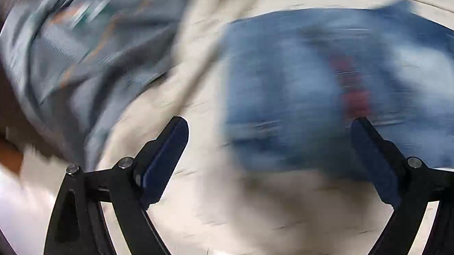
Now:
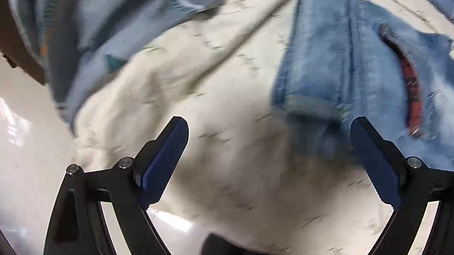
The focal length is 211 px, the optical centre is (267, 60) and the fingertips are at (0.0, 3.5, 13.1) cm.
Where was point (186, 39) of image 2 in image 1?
[145, 105]
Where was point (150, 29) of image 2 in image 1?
[121, 106]
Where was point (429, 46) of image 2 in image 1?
[383, 19]
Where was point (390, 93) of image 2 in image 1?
[322, 93]
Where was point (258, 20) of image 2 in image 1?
[200, 68]
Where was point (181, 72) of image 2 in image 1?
[148, 129]
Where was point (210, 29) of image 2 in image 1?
[164, 90]
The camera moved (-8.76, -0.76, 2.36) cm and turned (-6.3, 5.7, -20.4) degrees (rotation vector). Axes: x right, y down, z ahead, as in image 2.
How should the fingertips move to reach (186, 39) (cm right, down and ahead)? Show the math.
In image 1: (145, 105)
Lens distortion: too large to triangulate
Depth by eye ≈ 15.3 cm
Right of the camera ≈ -6.2 cm
Down from the camera ≈ -1.6 cm
From the fingertips = (right, down, depth) − fingertips = (-6.2, -1.6, 15.3) − (0.0, 3.5, 13.1) = (-6.2, -5.1, 2.2) cm
Between the fingers? no
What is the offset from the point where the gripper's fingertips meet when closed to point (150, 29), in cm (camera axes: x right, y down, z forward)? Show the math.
In image 1: (121, 106)
Lens distortion: too large to triangulate
Depth by eye ≈ 14.2 cm
Right of the camera ≈ -8.9 cm
Down from the camera ≈ -2.4 cm
From the fingertips = (right, down, depth) − fingertips = (-8.9, -2.4, 14.2) − (0.0, 3.5, 13.1) = (-8.9, -5.9, 1.1) cm
Between the fingers? no
